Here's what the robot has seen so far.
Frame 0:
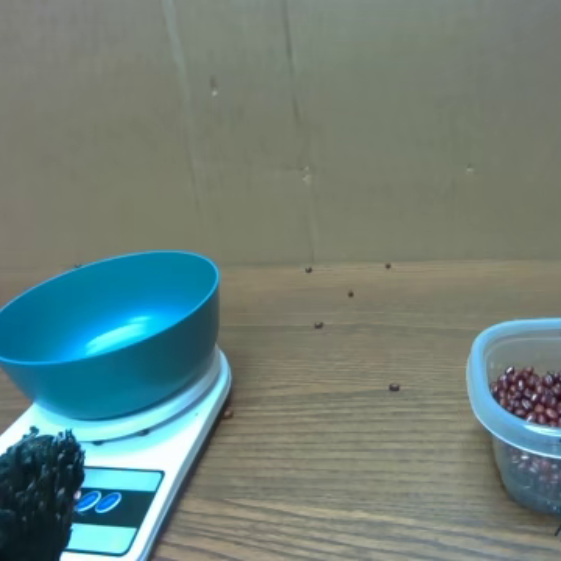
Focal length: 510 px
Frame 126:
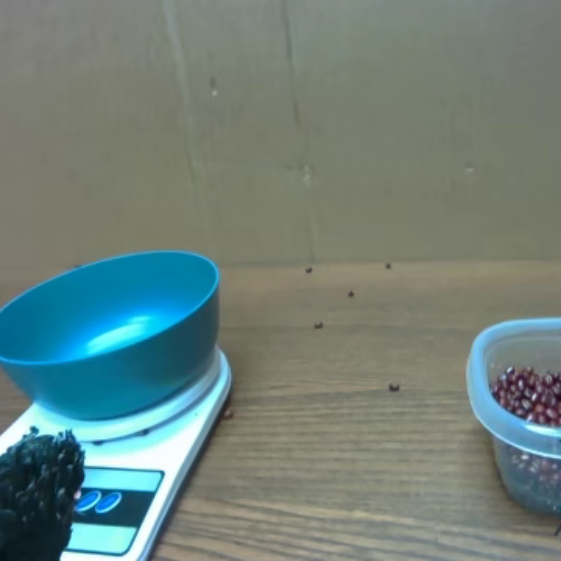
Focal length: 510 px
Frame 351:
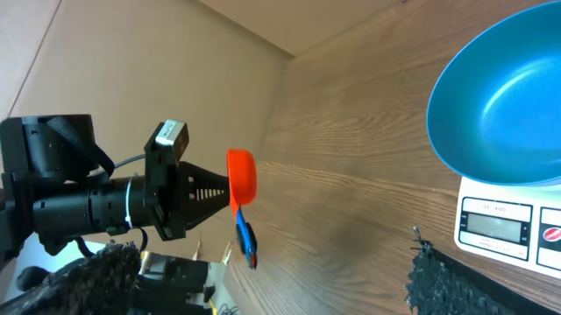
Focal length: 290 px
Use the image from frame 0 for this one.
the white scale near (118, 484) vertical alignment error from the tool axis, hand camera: 7in down
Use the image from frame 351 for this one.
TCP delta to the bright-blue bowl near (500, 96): 10in right, 0in up and 10in forward
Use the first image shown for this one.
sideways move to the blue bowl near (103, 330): 8in left
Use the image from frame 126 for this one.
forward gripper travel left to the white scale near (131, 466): 7in
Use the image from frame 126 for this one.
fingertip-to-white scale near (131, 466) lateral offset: 5in left
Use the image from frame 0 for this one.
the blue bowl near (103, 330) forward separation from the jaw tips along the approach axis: 12in
